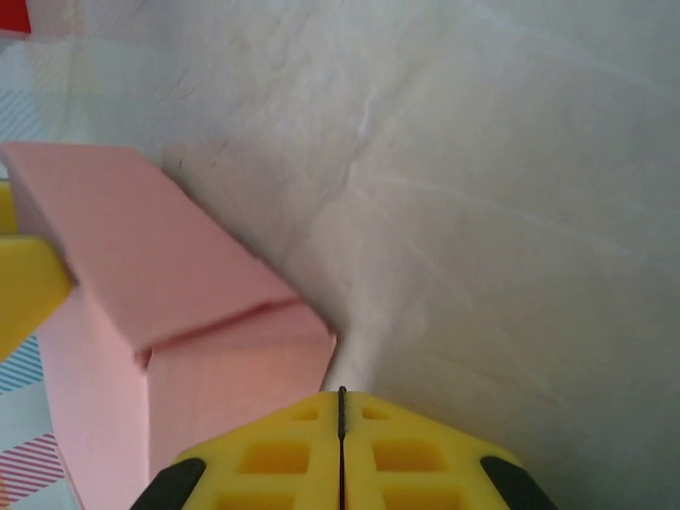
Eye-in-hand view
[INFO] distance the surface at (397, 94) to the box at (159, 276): 64 millimeters
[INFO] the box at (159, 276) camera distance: 94 millimeters
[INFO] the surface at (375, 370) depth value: 94 millimeters
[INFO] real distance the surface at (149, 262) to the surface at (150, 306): 16 millimeters
